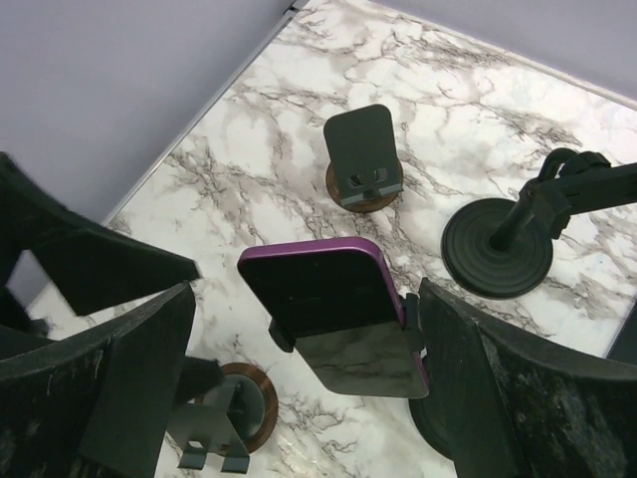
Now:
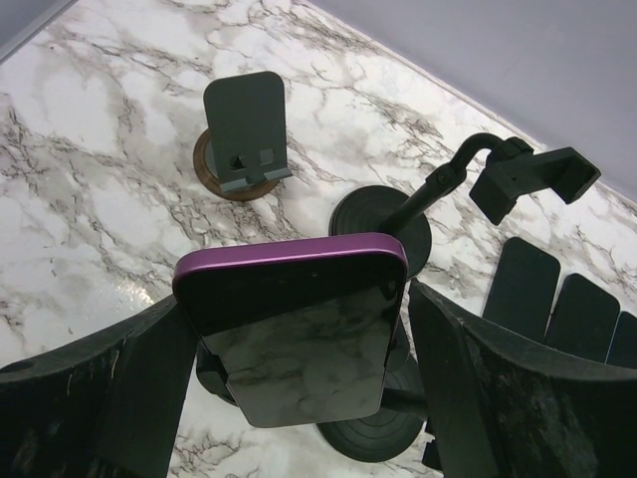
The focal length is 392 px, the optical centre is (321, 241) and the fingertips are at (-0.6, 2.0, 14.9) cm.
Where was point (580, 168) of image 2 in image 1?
out of view
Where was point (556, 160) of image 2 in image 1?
[631, 174]
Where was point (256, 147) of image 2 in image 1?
[370, 167]
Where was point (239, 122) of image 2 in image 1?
[353, 148]
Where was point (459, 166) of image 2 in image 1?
[545, 180]
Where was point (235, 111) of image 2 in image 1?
[349, 139]
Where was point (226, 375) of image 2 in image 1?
[293, 342]
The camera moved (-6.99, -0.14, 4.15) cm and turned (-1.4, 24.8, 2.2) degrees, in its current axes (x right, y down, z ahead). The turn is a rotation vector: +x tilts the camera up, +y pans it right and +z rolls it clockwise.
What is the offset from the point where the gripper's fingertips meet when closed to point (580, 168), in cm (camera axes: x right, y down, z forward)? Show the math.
Match in image 1: out of view, so can't triangulate
Estimated depth ≈ 22.5 cm
Right of the camera ≈ 15.1 cm
Down from the camera ≈ -4.2 cm
Offset = (right, down, depth) - fingertips = (15.1, -4.2, 22.5) - (-0.6, 2.0, 14.9) = (15.7, -6.2, 7.6) cm
Between the fingers? no
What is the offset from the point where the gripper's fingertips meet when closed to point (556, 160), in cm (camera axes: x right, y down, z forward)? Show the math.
Match in image 1: (631, 174)
Lens distortion: small
Without the rotation = (631, 174) rotated by (1.4, -24.8, -2.2) degrees = (414, 171)
Parallax in x = 414 - 556 = -142 px
Pixels from centre = 414 - 321 = 93 px
Depth = (focal length × move right - pixels from centre × move ahead) / parallax = (392 × (-6.99) - 93 × 4.15) / (-142) = (-2740.08 - 385.95) / (-142) = -3126.03 / (-142) = 22.0 cm
Right of the camera ≈ 13.4 cm
Down from the camera ≈ -4.6 cm
Offset = (right, down, depth) - fingertips = (13.4, -4.6, 22.0) - (-0.6, 2.0, 14.9) = (14.0, -6.6, 7.1) cm
Between the fingers? no
